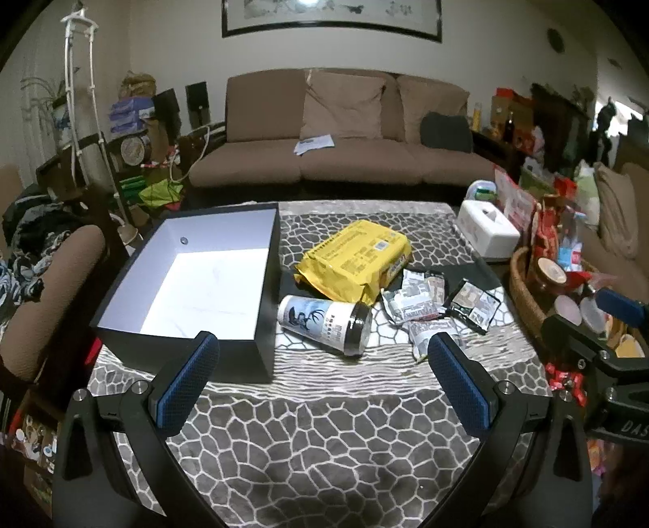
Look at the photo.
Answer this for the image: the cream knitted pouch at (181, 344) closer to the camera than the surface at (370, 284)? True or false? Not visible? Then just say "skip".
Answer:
skip
I want to know how far the surface at (123, 367) is from the camera. (in centimeters)
Answer:
31.6
From this vantage point, how far off is the yellow packet at (353, 256), in centimeters? Not visible? Then just say "skip".
Answer:
45.1
Give the pixel coordinates of a brown sofa. Not visible? Then just say "skip".
Answer:
(345, 163)
